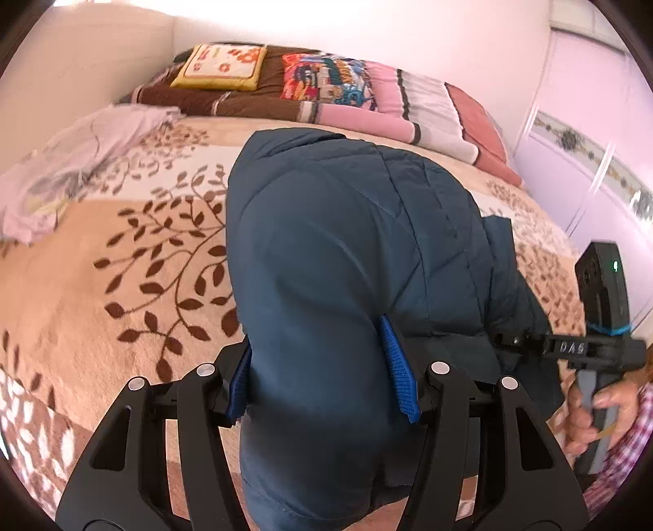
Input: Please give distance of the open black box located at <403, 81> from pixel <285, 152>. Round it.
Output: not in frame
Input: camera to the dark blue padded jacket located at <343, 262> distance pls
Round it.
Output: 12 cm
